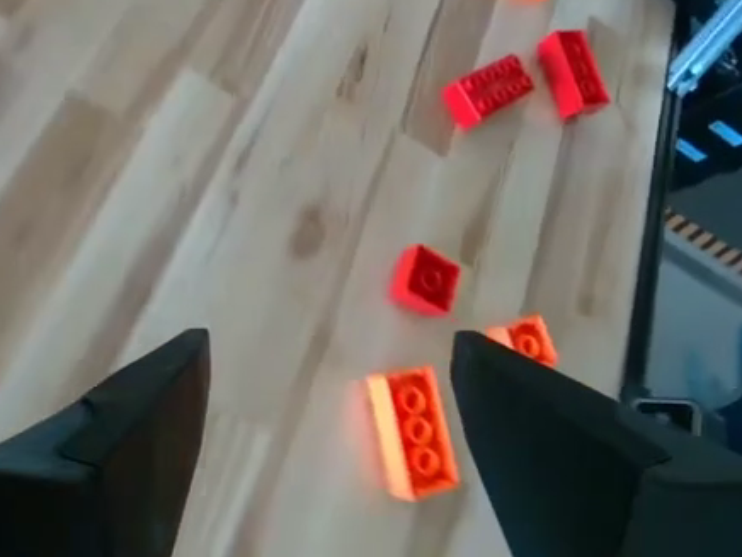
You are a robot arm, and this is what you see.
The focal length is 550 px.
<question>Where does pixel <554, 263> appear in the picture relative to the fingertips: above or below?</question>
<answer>Above.</answer>
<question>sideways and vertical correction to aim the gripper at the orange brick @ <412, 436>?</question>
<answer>Right by 5.3 cm, down by 12.9 cm.</answer>
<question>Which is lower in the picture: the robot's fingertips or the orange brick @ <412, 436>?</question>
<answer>The orange brick @ <412, 436>.</answer>
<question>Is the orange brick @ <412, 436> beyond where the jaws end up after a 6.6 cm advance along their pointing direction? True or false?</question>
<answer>True.</answer>
